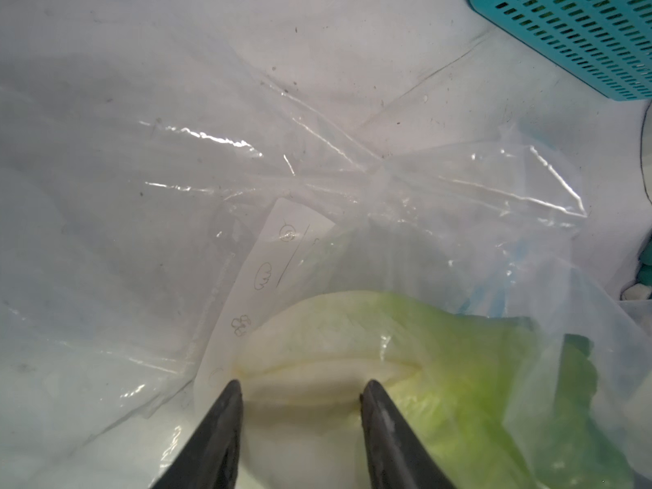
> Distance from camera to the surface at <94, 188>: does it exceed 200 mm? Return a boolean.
false
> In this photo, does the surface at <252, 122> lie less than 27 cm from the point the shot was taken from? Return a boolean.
true
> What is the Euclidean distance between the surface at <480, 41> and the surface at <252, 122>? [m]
~0.207 m
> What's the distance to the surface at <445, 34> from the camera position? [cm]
~20.7 cm
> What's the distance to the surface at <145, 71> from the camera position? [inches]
~4.6 in
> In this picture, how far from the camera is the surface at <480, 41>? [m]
~0.228 m
